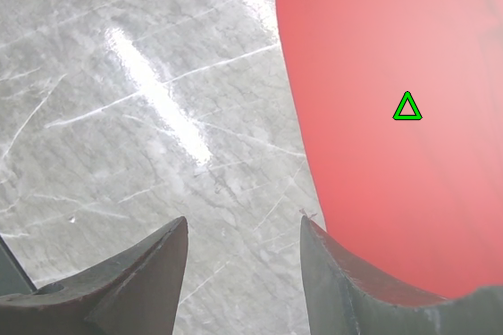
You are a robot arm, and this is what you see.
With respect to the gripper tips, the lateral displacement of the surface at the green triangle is 4.1 inches to the right.
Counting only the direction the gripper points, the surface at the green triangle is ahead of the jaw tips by 4.2 inches.
